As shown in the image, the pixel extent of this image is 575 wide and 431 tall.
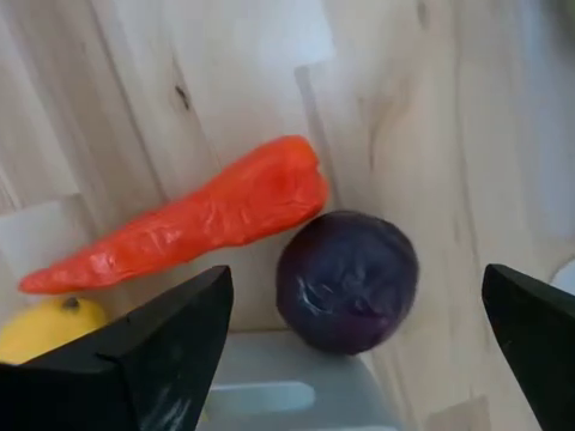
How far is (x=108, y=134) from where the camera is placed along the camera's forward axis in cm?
18.2

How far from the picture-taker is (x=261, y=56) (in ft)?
0.585

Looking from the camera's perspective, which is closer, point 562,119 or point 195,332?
point 195,332

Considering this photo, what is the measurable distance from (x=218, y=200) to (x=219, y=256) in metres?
0.045

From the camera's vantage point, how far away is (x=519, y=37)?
183mm

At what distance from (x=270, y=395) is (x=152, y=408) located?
9.4cm

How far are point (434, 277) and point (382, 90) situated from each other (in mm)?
104

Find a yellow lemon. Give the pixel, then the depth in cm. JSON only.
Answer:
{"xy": [48, 329], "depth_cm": 16.6}

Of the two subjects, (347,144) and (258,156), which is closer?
(258,156)

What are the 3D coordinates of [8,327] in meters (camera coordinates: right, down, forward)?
(-0.115, 0.047, 0.170)

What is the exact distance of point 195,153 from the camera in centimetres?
18.6

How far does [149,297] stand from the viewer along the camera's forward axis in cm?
19.9

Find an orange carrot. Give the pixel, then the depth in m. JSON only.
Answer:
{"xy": [185, 216], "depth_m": 0.163}

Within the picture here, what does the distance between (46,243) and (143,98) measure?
82 mm

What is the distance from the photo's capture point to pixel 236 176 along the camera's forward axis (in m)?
0.158

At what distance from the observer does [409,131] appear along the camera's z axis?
0.623 feet

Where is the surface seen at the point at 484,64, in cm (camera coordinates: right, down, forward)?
(9.9, -7.6, 18.5)

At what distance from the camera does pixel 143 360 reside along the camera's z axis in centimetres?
6.5

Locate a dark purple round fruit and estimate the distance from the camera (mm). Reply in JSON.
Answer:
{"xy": [346, 281], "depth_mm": 149}
